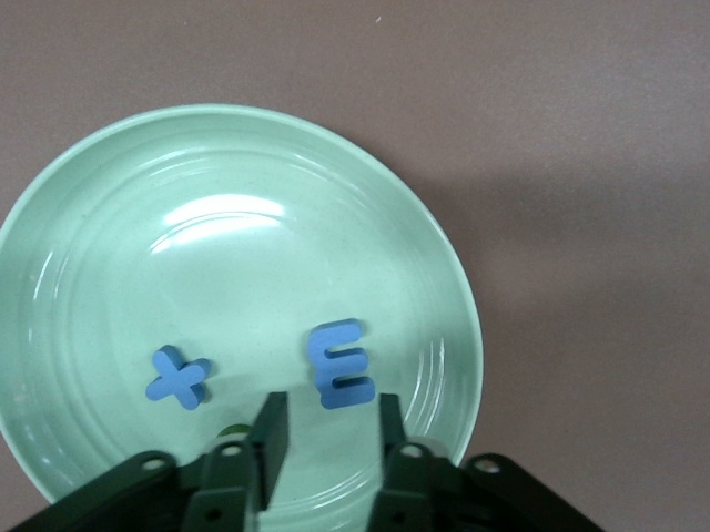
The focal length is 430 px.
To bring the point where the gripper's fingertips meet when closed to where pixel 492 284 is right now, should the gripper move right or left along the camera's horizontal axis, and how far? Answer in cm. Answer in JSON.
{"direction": "right", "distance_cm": 6.8}

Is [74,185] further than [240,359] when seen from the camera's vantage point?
No

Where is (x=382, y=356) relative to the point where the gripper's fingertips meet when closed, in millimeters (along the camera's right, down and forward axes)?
(21, -25, 22)

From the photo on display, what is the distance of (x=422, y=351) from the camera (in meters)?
0.181

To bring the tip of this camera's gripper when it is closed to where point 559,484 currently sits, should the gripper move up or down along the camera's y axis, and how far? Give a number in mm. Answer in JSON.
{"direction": "down", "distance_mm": 39}

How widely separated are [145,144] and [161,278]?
0.057 metres

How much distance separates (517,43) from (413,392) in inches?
5.85

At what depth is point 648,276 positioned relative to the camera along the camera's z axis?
0.183 m

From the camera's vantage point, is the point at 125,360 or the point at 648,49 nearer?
the point at 648,49

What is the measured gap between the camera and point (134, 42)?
0.173 metres

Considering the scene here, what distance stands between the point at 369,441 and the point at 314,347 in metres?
0.051

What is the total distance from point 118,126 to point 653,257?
21.8cm

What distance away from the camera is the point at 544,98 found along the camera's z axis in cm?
17.2

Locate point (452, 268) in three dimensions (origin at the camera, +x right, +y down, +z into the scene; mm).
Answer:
(34, -1, 156)

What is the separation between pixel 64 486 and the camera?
18.6cm

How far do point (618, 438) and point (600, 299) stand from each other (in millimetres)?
68

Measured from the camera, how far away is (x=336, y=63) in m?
0.172

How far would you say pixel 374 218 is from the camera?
0.559 feet

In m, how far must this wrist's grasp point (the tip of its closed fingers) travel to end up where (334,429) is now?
0.032

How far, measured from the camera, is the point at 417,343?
18.2cm

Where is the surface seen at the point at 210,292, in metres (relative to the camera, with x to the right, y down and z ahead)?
(-0.064, 0.009, 0.186)

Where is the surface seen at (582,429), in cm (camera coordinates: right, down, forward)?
(10.3, 7.3, 19.7)

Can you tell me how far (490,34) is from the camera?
0.551 ft

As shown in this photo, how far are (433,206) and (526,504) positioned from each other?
0.117 metres

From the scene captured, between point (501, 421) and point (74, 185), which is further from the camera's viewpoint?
point (501, 421)
